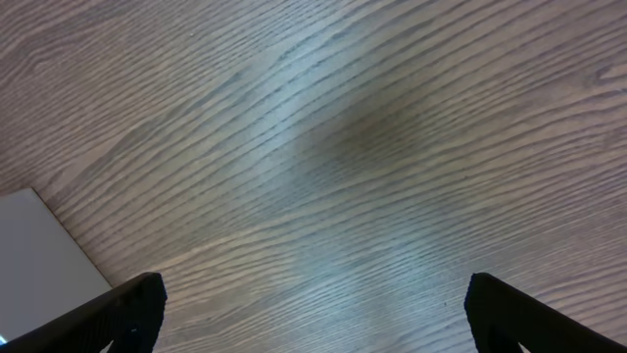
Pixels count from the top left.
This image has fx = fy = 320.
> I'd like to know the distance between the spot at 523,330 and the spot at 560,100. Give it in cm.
24.2
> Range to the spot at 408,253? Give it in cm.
28.4
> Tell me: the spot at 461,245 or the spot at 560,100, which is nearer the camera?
spot at 560,100
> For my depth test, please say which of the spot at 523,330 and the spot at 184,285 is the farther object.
spot at 184,285
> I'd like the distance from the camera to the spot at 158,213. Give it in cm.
29.2
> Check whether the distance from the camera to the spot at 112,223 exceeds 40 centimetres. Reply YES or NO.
NO.
